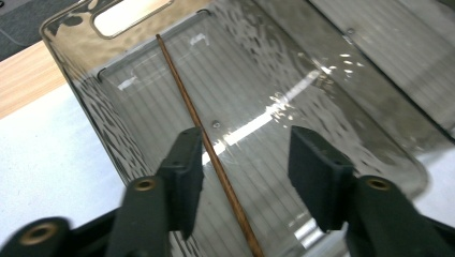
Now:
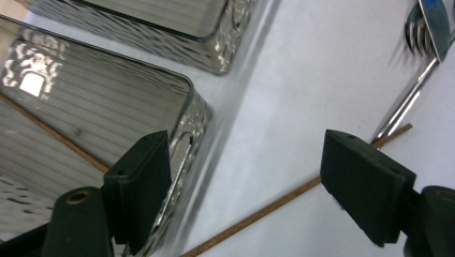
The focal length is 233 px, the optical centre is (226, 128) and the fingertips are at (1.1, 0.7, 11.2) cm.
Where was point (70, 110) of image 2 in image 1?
[219, 100]
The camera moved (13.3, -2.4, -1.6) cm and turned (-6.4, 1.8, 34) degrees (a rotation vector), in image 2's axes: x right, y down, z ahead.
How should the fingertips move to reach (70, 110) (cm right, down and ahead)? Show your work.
Same point in image 1: (219, 100)
Lens distortion: small
Corrected for the turn = (219, 100) rotated by (6.4, -1.8, -34) degrees = (190, 86)
Shift in x = 190 - 70 = 120 px
Pixels from centre = 190 - 226 = -36 px
Depth = (focal length * move right - pixels from centre * move ahead) / shift = (233 * 13.3 - (-36) * (-1.6)) / 120 = (3098.9 - 57.6) / 120 = 3041.3 / 120 = 25.3 cm
Right of the camera ~ -17.1 cm
Down from the camera ~ -1.9 cm
From the fingertips = (right, down, depth) - fingertips = (-17.1, -1.9, 25.3) - (1.1, 0.7, 11.2) = (-18.2, -2.6, 14.1) cm
Is that point where the fingertips would close? no
